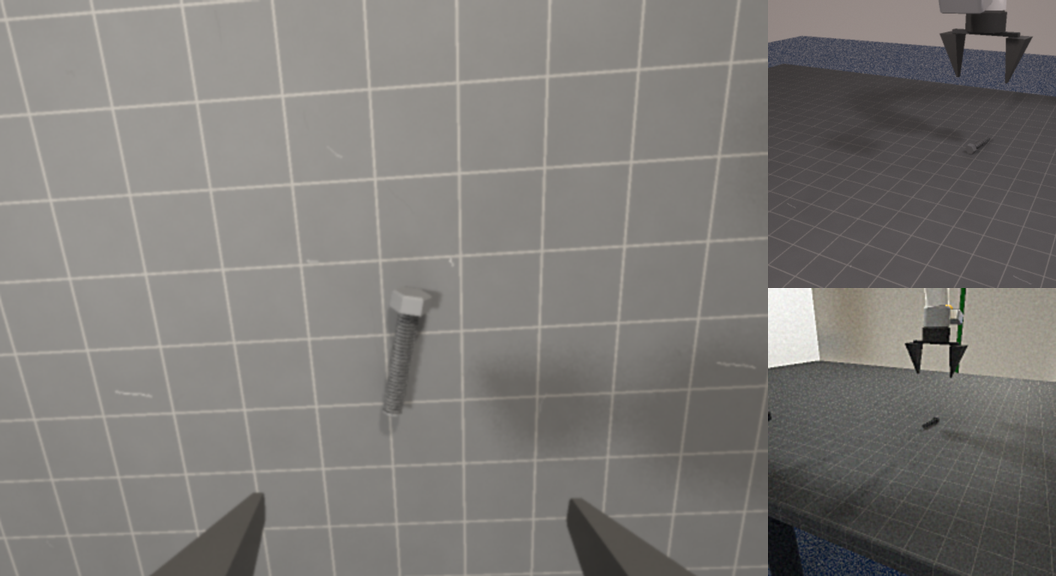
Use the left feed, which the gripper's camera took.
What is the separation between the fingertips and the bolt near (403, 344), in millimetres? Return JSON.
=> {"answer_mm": 107}
